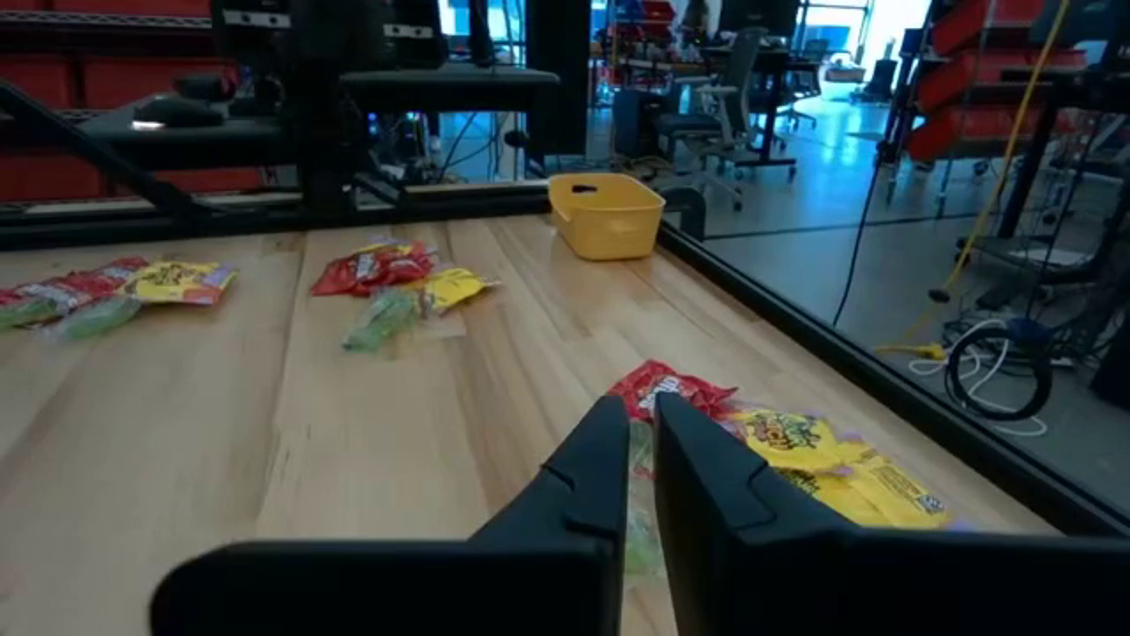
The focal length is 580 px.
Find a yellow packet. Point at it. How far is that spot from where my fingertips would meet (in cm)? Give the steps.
Where the fingertips would meet: at (627, 419), depth ~ 10.9 cm
Yellow packet: at (189, 283), depth ~ 48.7 cm
Forward = object depth - fingertip depth = 48.7 - 10.9 = 37.8 cm
Right of the fingertips ~ -33.7 cm
Down from the fingertips ~ -5.1 cm
Straight-line distance = sqrt(forward**2 + right**2 + down**2) = sqrt(37.8**2 + (-33.7)**2 + (-5.1)**2) = 50.9 cm
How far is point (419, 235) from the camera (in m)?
0.669
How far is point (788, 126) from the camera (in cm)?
504.0
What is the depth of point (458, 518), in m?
0.287
